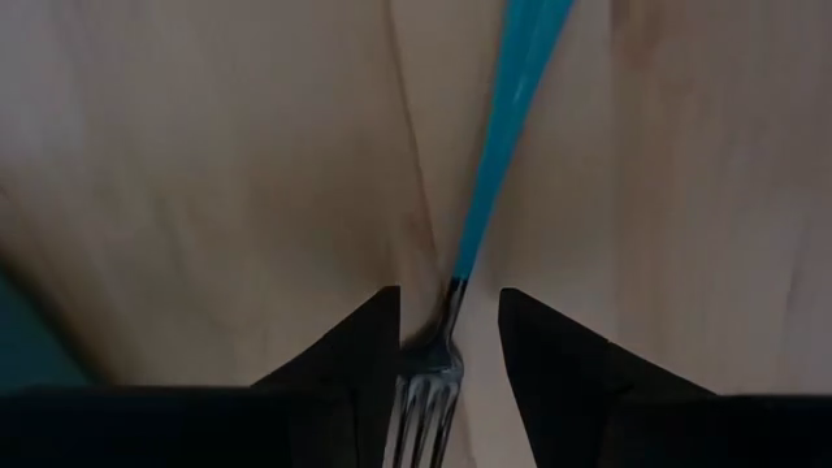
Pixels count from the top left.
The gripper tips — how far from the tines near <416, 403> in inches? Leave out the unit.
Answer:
1.4
